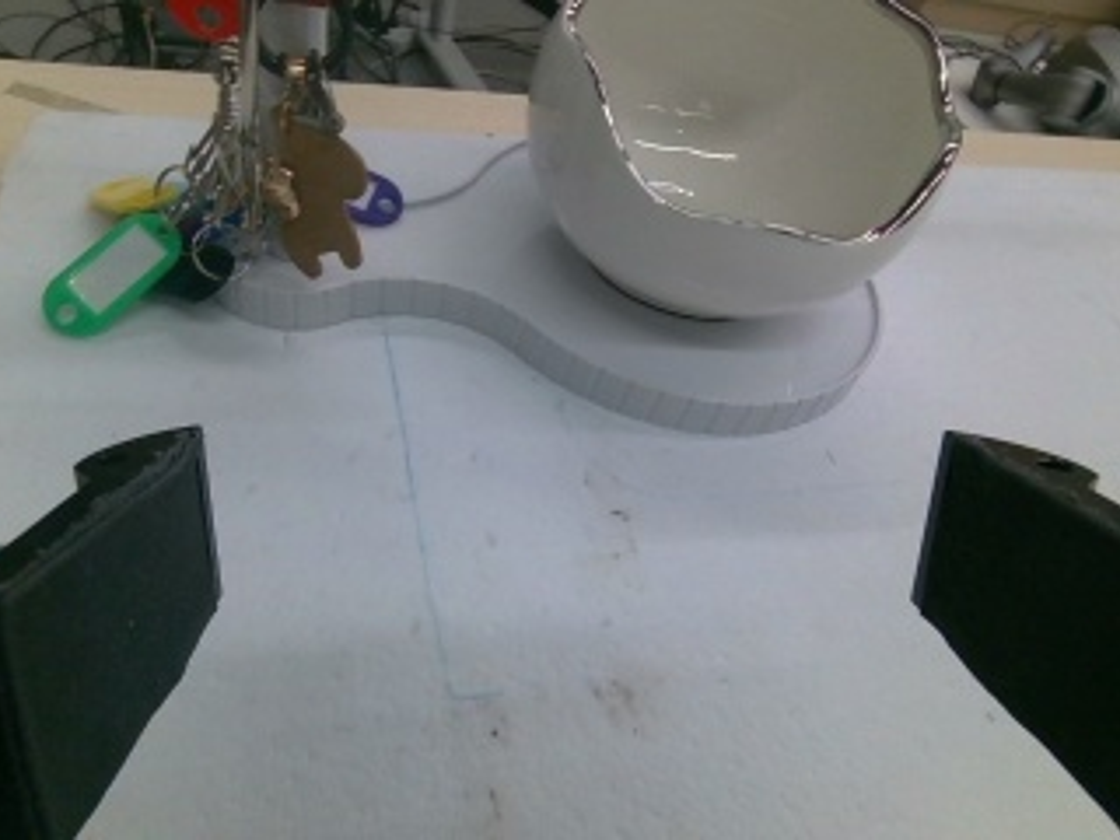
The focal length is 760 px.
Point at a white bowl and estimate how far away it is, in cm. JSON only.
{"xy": [743, 148], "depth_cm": 29.4}
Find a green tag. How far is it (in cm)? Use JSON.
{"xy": [113, 271], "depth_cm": 23.6}
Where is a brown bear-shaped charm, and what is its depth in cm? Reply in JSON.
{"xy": [313, 194], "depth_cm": 21.8}
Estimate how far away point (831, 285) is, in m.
0.232
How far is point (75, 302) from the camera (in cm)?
23.1
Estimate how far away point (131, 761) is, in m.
0.161
